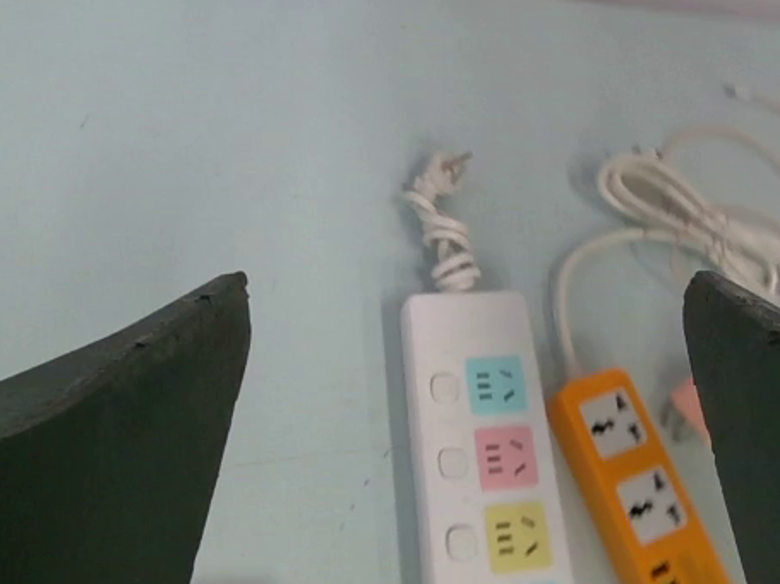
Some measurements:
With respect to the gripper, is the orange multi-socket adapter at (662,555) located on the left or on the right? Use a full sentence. In the photo, the orange multi-socket adapter at (662,555) is found to the right of the gripper.
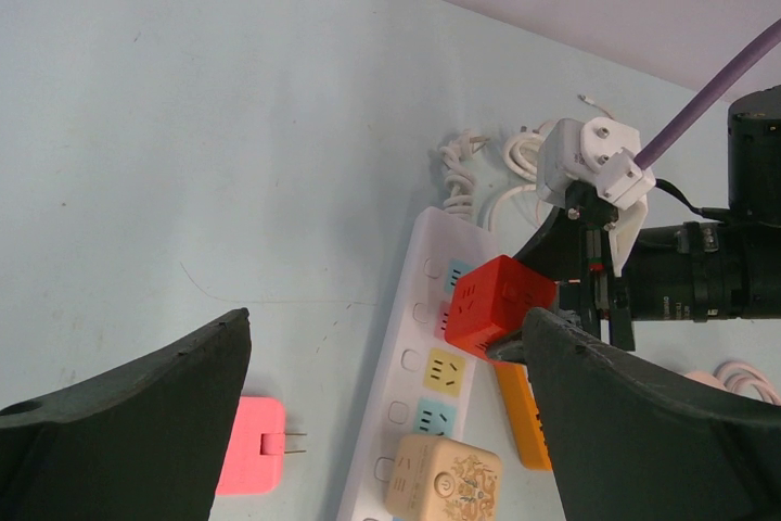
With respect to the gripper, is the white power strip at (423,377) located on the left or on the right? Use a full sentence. In the photo, the white power strip at (423,377) is found to the right of the gripper.
